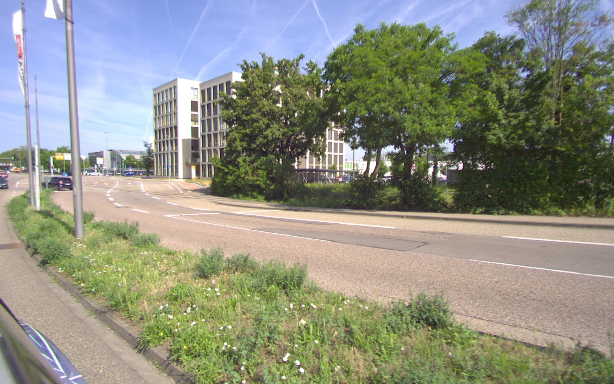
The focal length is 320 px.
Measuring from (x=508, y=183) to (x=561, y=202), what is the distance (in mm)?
2030

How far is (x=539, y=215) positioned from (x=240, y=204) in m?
19.4

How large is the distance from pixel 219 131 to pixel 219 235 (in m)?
67.0

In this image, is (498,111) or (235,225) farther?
(498,111)

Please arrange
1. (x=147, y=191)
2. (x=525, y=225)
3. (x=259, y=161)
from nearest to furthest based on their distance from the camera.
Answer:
1. (x=525, y=225)
2. (x=259, y=161)
3. (x=147, y=191)

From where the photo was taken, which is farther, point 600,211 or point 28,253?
point 600,211

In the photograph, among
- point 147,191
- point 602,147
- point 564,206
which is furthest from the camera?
point 147,191

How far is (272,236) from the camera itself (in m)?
9.00

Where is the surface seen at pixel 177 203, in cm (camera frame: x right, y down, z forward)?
(-1040, 104, 2649)

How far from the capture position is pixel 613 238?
8.18 metres

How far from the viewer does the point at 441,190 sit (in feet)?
54.7

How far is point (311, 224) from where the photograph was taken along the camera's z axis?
12.2 m

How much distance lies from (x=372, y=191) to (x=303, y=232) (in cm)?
987

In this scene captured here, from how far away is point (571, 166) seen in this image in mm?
13394

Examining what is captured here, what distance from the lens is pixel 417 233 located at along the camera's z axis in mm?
9594

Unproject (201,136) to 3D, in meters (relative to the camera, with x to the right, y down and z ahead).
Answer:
(-24.76, -13.09, 78.44)

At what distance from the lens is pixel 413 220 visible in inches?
526

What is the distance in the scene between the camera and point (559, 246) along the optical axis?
7154 millimetres

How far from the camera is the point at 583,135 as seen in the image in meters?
13.4

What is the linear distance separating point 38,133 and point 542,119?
40.8 metres

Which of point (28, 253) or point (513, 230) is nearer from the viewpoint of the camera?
point (28, 253)

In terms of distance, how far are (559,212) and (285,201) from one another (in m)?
19.4

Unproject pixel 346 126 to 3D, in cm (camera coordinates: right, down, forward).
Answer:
(425, -600, 3085)
